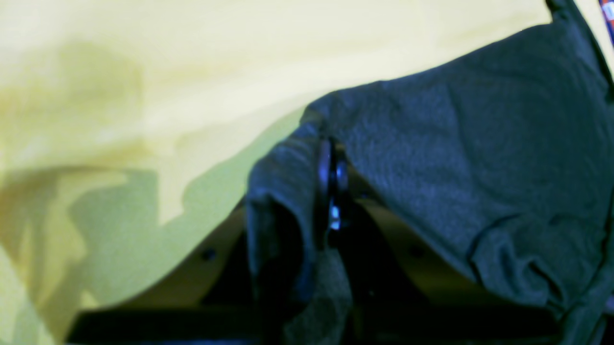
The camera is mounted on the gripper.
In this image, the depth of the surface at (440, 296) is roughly 5cm.
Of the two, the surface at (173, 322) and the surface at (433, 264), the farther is the surface at (433, 264).
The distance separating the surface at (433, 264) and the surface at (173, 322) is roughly 6cm.
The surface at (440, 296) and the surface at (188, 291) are 5cm apart.
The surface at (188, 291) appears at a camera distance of 5cm.
